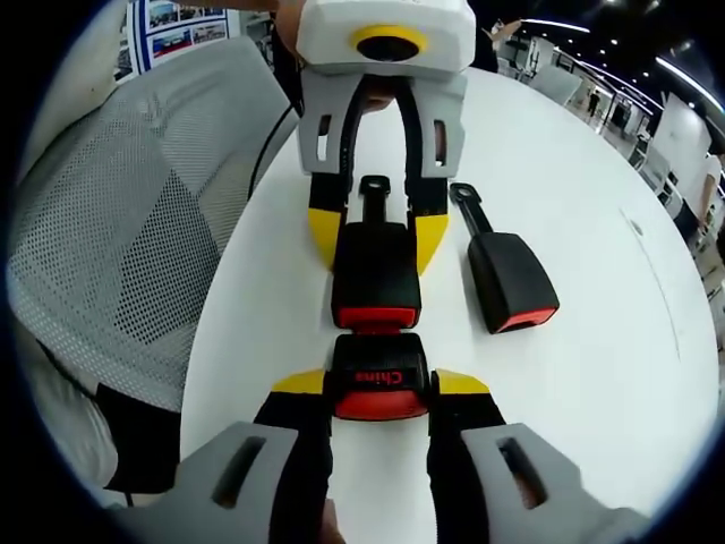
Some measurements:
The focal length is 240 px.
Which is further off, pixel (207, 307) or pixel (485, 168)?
The more distant is pixel (485, 168).
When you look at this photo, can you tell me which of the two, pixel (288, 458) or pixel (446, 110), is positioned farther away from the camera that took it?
Pixel (446, 110), I'd say.
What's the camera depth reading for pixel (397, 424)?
11.6 cm from the camera.
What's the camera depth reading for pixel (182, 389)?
I'd estimate 11.6 cm.
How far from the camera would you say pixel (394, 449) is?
About 10.7 cm.
